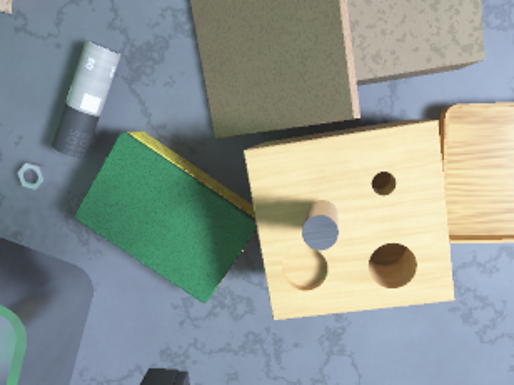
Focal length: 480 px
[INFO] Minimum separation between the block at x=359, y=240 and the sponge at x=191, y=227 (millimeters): 8
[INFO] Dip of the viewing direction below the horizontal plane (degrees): 77
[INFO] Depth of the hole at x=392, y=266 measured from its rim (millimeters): 38
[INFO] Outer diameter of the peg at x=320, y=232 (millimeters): 16
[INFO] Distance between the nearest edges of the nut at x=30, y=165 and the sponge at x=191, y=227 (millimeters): 36
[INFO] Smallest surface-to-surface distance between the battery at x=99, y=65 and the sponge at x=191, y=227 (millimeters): 19
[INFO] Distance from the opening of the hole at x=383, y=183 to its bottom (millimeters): 23
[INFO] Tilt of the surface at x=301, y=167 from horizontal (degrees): 0
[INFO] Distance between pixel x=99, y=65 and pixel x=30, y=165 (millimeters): 85
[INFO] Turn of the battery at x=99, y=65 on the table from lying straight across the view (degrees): 66
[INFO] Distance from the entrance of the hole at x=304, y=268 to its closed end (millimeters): 6
